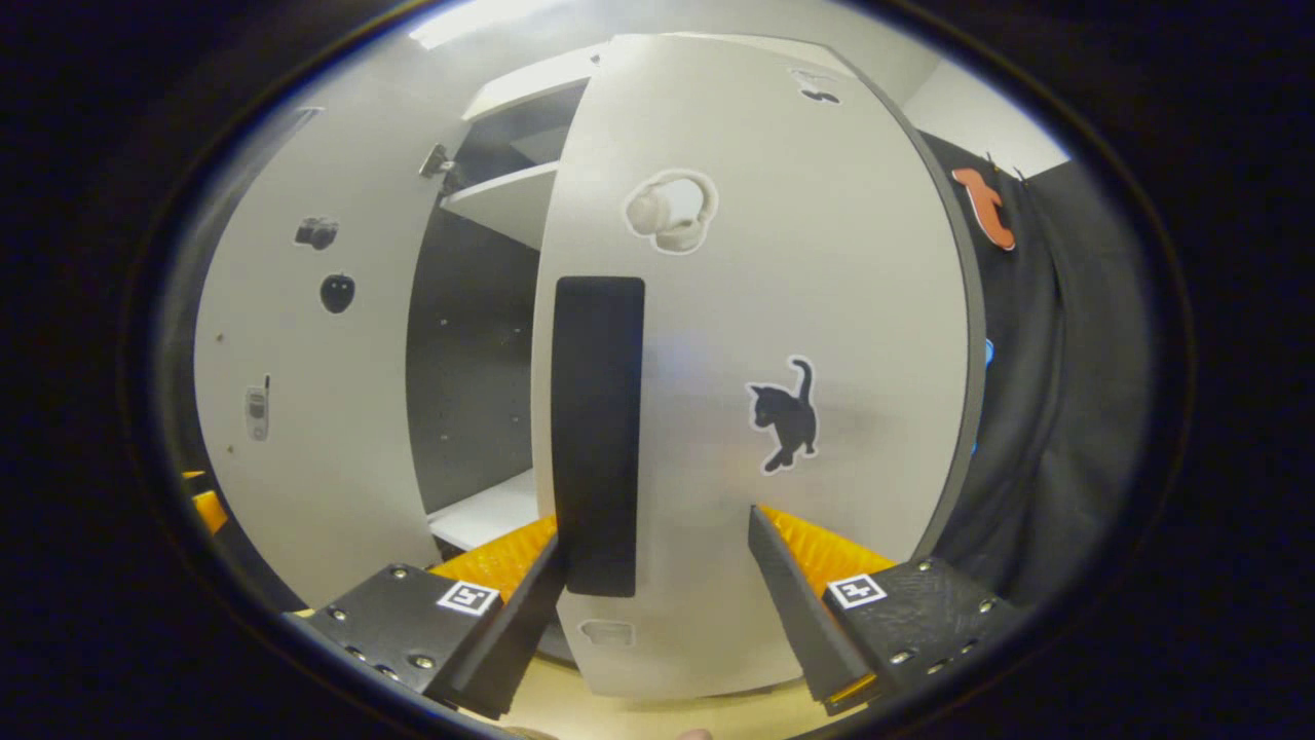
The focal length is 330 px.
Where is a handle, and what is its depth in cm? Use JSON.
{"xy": [598, 432], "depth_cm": 11.3}
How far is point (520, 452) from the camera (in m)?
0.501
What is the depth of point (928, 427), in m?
0.137
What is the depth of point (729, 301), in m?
0.149
